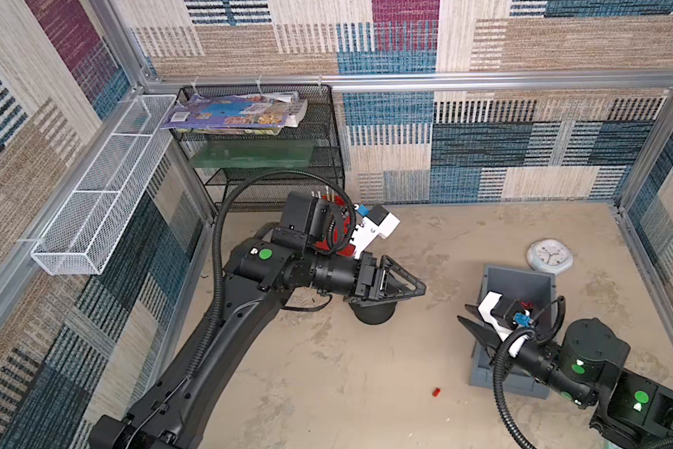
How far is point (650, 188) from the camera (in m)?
1.149
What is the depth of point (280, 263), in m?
0.509
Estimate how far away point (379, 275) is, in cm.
58.3
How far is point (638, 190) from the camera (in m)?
1.207
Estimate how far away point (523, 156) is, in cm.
116.4
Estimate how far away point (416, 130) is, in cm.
109.0
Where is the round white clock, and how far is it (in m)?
(555, 256), 1.086 m
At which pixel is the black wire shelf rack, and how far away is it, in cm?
(233, 145), 105.0 cm
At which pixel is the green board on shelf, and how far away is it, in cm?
(226, 153), 100.0 cm
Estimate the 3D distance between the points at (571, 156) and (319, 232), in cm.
83.6
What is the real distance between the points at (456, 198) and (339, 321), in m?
0.510
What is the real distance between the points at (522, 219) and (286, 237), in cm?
80.0
